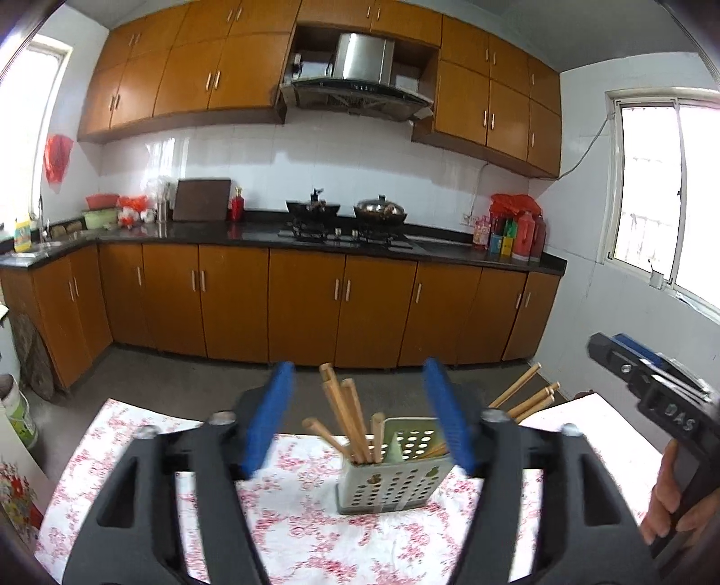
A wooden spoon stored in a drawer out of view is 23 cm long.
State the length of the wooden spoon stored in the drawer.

23 cm

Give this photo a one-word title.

Kitchen

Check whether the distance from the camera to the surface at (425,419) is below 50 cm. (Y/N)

Y

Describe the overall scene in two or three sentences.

A kitchen with brown wooden cabinets and a dark countertop runs along the far wall, with windows on the left and right. In the foreground, a holder with wooden-handled items stands on a table with a red and white floral covering. Black gripper fingers with blue parts reach in from the bottom, and a hand holds another black device at the right.

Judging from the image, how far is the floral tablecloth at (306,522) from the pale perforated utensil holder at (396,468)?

approximately 15.6 cm

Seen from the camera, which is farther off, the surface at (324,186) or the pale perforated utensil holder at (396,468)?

the surface at (324,186)

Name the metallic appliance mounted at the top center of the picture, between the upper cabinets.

A range hood

